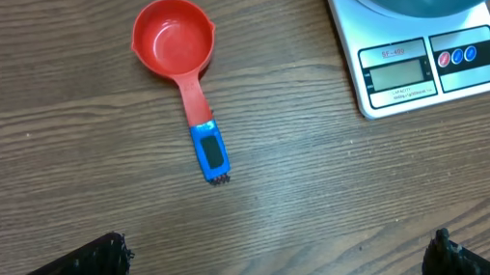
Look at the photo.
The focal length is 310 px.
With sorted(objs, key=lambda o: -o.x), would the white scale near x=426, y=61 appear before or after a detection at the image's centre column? before
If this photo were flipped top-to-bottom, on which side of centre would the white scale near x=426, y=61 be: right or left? right
